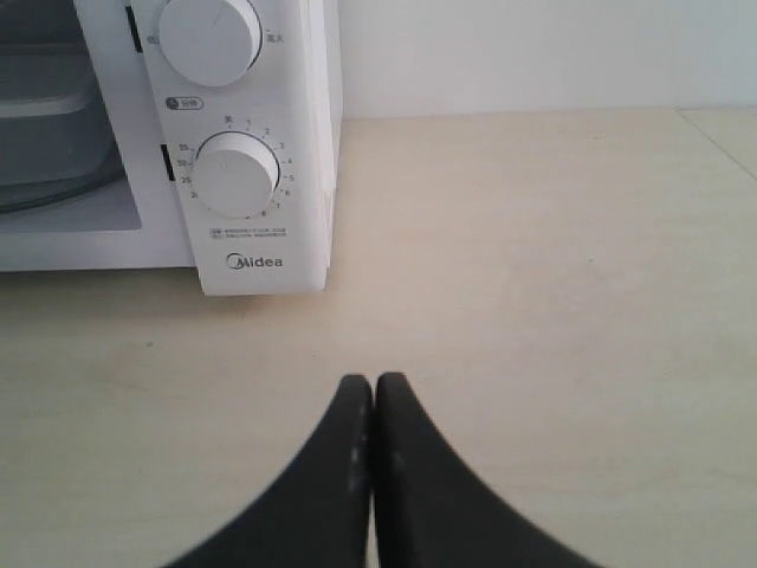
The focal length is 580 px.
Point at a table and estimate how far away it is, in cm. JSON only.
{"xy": [532, 237], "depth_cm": 46.8}
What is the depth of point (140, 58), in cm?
32.1
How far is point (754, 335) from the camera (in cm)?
37.2
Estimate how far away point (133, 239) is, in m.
0.402
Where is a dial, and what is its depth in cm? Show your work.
Position in the image: (234, 172)
Edge pixels: (218, 215), (250, 135)
Size in pixels = sqrt((250 - 218)**2 + (215 - 135)**2) = 86 px
True size ~ 5.0 cm
Distance = focal length * true size / size in pixels = 580 * 5.0 / 86 = 33.7 cm
